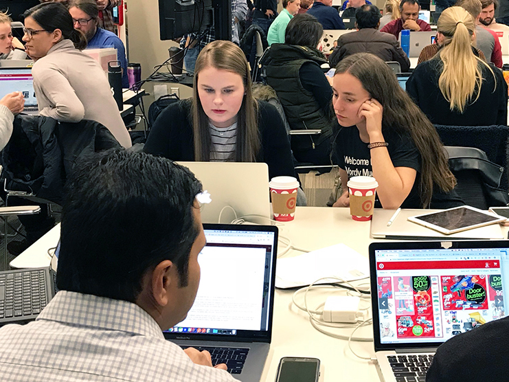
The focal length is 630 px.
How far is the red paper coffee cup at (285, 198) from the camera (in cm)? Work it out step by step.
Endpoints: (283, 176), (283, 221)
Real size ≈ 15.8 cm
Size in pixels = 221 - 176 = 45 px
Depth = focal length · real size / size in pixels = 630 · 15.8 / 45 = 221.2 cm
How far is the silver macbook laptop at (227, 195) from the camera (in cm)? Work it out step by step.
Endpoints: (178, 162), (265, 164)
Real size ≈ 28.2 cm
Size in pixels = √((265 - 178)² + (164 - 162)²) = 87 px
Depth = focal length · real size / size in pixels = 630 · 28.2 / 87 = 204.2 cm
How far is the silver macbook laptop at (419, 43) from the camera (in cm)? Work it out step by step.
Endpoints: (399, 36), (436, 35)
Real size ≈ 38.2 cm
Size in pixels = √((436 - 399)² + (36 - 35)²) = 37 px
Depth = focal length · real size / size in pixels = 630 · 38.2 / 37 = 650.4 cm
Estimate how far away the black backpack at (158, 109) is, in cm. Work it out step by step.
Endpoints: (148, 126), (178, 96)
Real size ≈ 28.3 cm
Size in pixels = √((178 - 148)² + (126 - 96)²) = 42 px
Depth = focal length · real size / size in pixels = 630 · 28.3 / 42 = 424.5 cm
